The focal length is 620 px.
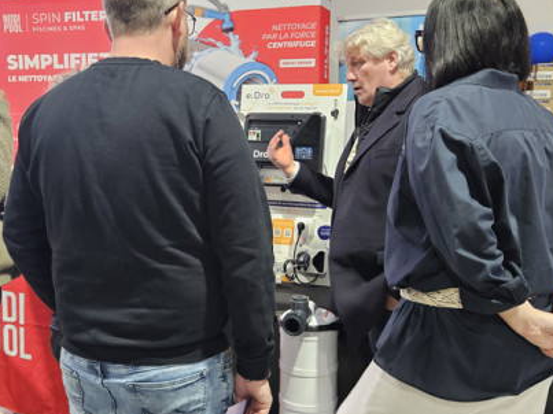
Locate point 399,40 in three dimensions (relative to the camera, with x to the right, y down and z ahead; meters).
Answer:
(0.43, -0.59, 2.21)

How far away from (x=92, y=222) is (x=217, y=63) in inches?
106

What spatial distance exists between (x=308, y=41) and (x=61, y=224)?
2.55m

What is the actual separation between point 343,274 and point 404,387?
0.67 meters

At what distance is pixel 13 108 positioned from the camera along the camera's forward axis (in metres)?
3.85

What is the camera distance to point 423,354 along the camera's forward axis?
1.33 meters

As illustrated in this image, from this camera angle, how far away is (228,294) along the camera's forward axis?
49.5 inches

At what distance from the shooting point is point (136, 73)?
3.98ft

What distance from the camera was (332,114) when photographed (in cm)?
285

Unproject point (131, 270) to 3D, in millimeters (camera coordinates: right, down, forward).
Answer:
(-288, 126, 1214)

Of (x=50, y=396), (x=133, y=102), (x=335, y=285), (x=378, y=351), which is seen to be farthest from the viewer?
(x=50, y=396)

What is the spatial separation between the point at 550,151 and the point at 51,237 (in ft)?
3.44

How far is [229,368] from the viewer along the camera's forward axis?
4.41 feet

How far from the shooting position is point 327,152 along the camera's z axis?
2840 mm

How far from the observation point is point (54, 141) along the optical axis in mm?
1220

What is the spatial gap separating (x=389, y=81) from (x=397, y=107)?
27 centimetres

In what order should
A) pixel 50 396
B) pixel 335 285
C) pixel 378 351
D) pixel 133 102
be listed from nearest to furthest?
pixel 133 102, pixel 378 351, pixel 335 285, pixel 50 396

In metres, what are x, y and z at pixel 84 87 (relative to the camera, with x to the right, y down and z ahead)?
(-0.38, -0.24, 1.22)

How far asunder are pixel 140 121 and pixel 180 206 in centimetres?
18

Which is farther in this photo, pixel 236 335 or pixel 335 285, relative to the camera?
pixel 335 285

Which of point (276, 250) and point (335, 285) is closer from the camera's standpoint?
point (335, 285)

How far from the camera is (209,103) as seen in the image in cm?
121
